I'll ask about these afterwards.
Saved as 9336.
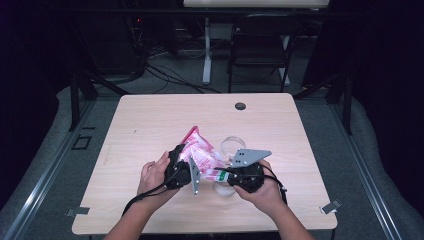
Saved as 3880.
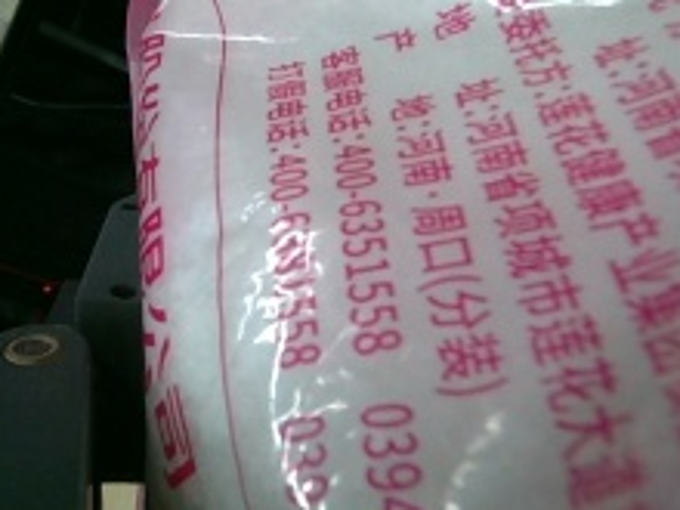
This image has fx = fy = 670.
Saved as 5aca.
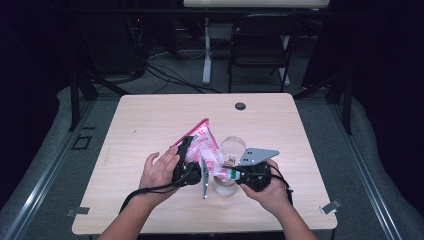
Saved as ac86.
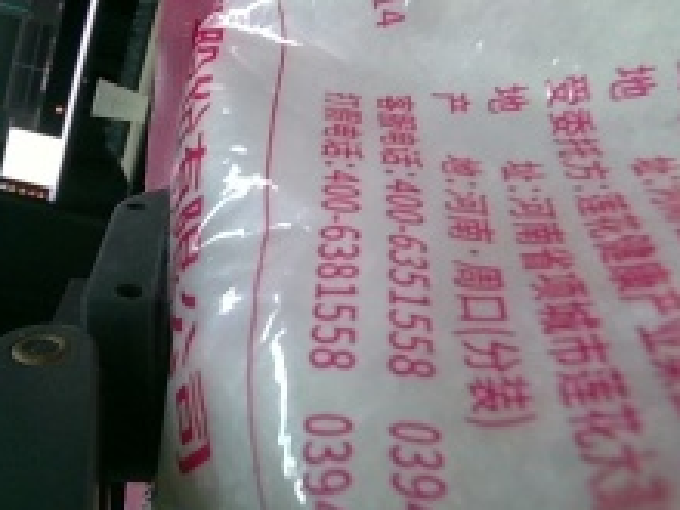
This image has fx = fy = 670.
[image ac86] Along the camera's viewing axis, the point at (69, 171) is 186.5 cm out.
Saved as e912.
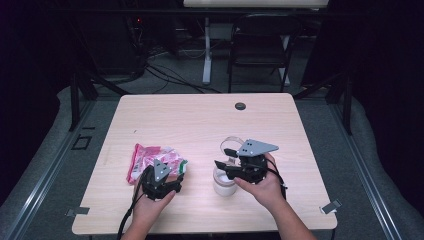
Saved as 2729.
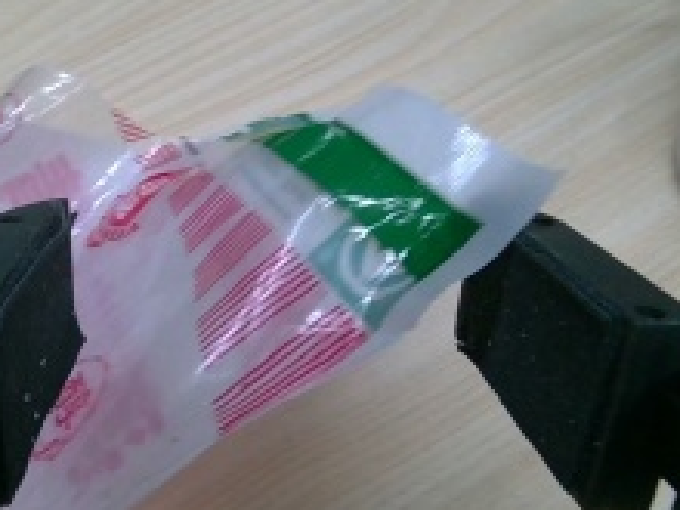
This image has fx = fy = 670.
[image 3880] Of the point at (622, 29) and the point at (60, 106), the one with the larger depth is the point at (60, 106).
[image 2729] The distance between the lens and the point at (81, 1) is 25.1 cm.
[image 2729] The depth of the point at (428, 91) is 22.5 cm.
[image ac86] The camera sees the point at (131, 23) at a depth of 183.1 cm.
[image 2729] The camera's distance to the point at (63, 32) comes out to 24.0 cm.
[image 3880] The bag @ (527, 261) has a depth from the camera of 6.9 cm.
